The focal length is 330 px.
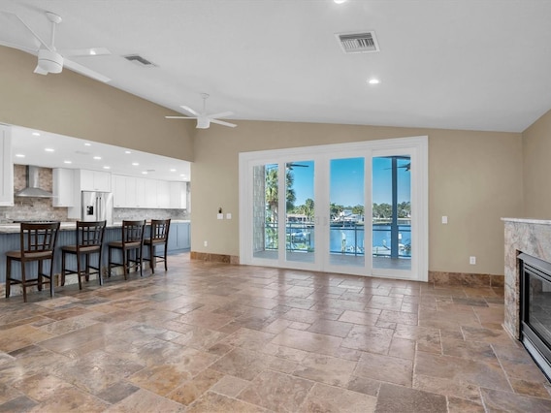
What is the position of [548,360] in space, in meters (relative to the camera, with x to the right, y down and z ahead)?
(1.86, 1.05, 2.21)

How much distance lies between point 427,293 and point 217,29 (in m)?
4.17

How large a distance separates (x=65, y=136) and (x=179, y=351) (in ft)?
13.5

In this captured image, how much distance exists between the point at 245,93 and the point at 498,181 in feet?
13.1

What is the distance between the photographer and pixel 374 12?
2405mm

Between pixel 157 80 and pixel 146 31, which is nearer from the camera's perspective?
pixel 146 31

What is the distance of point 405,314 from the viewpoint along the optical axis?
3600 millimetres

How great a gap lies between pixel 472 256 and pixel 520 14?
378 cm

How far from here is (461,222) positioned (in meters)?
5.04

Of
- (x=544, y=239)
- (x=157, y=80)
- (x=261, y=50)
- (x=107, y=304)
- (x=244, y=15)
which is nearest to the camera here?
(x=544, y=239)

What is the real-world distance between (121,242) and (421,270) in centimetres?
499

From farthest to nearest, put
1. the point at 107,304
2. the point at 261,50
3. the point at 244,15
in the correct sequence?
the point at 107,304
the point at 261,50
the point at 244,15

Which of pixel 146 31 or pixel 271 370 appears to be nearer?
pixel 271 370

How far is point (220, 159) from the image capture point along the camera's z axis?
719cm

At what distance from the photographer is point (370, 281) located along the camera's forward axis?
5.26 m

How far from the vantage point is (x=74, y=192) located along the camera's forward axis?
347 inches

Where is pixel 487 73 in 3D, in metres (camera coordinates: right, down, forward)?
(2.00, -1.26, 3.06)

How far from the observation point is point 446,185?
512 cm

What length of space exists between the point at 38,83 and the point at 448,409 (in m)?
5.96

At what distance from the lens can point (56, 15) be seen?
3.38 metres

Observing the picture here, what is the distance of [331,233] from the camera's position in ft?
19.9

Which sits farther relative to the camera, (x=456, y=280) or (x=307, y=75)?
(x=456, y=280)

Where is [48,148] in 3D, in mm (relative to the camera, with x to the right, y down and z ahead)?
(-4212, -1074, 6142)
